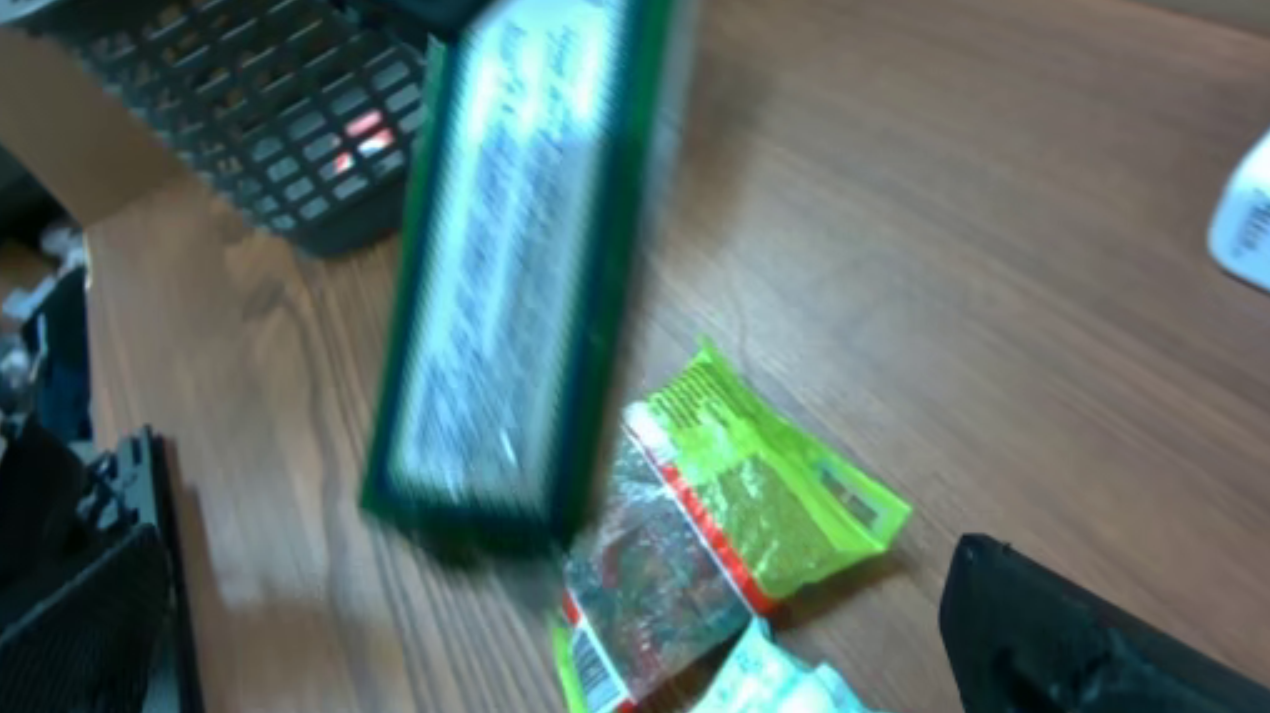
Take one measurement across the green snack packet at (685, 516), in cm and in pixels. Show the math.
Physical span ~ 11.4 cm
Edges: (623, 417), (749, 618)
Span in the image = sqrt((749 - 623)**2 + (618 - 417)**2) = 237 px
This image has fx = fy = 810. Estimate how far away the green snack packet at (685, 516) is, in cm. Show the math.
Depth = focal length * physical span / span in the image = 810 * 11.4 / 237 = 39.0 cm
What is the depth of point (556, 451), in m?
0.088
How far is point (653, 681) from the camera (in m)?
0.349
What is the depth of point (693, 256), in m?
0.535
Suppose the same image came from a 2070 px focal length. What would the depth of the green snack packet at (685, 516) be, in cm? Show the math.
Depth = focal length * physical span / span in the image = 2070 * 11.4 / 237 = 99.6 cm
